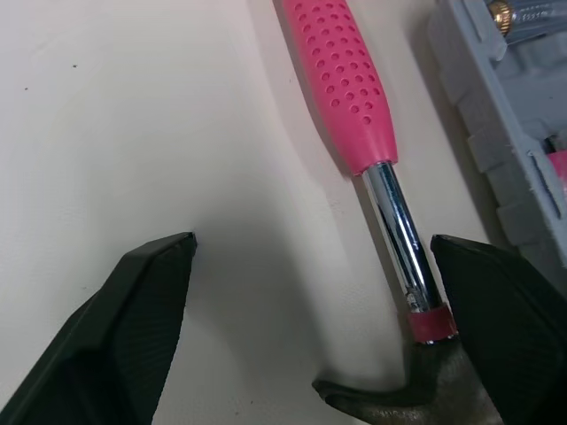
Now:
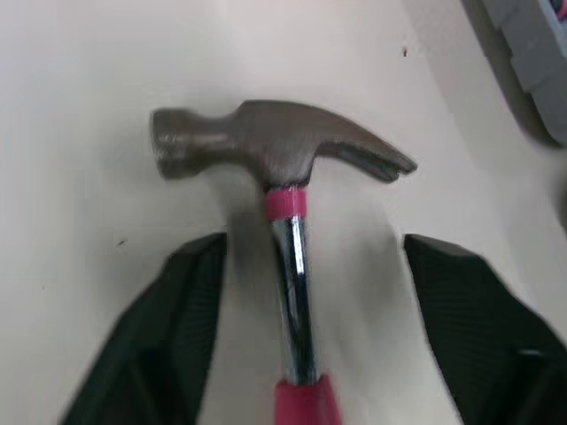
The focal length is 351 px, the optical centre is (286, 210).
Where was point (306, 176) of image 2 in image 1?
moved
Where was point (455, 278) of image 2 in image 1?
on the gripper
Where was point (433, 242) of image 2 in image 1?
on the gripper
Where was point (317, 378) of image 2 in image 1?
moved
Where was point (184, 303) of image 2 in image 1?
on the gripper
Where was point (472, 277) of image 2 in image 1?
on the gripper
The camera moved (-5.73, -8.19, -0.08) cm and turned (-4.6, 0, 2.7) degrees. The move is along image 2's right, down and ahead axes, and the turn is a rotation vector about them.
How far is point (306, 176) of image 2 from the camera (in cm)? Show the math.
Same point in image 1: it moved, so can't triangulate
Depth by eye ≈ 9.4 cm
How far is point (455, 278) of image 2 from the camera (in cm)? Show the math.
Same point in image 1: it moves with the camera, so can't triangulate
Depth by eye ≈ 7.5 cm
